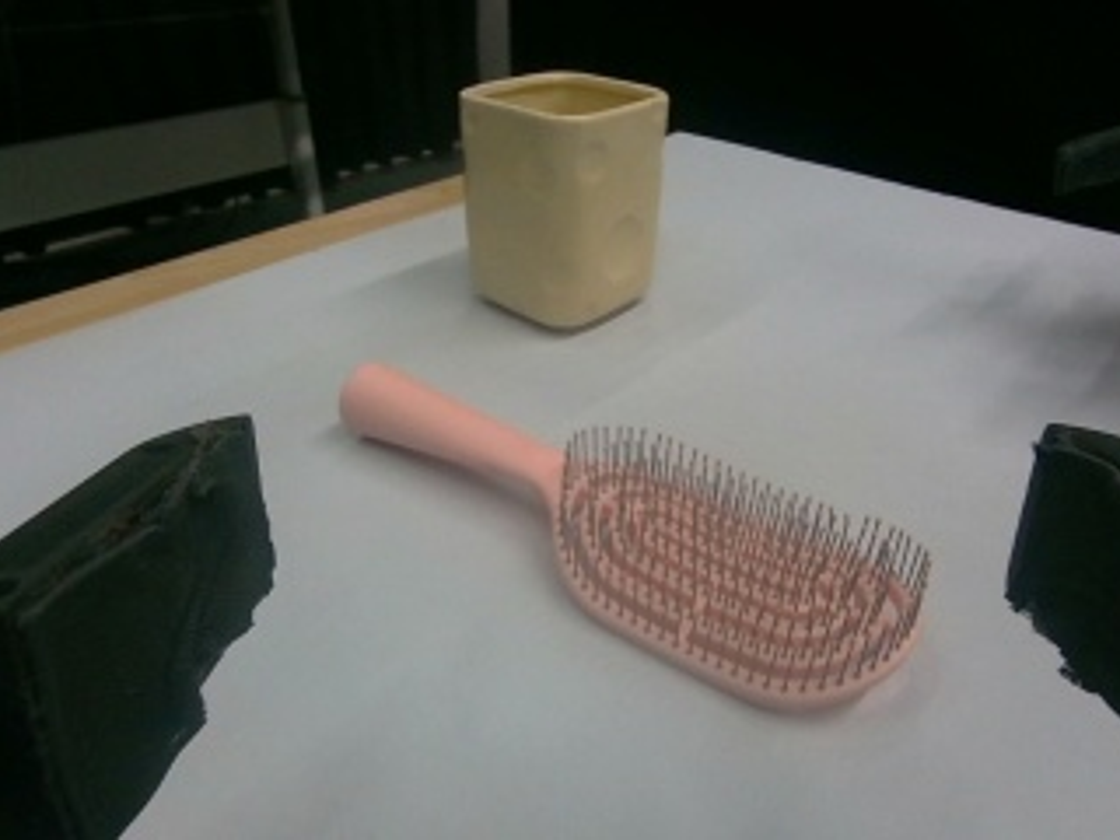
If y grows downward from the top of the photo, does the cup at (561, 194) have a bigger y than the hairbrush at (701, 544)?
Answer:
No
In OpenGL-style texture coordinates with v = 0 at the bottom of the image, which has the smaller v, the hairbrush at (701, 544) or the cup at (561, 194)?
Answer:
The hairbrush
